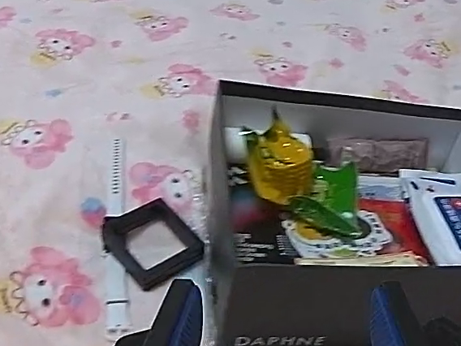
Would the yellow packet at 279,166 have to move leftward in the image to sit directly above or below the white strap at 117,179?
yes

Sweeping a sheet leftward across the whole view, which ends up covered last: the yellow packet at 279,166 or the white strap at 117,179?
the white strap

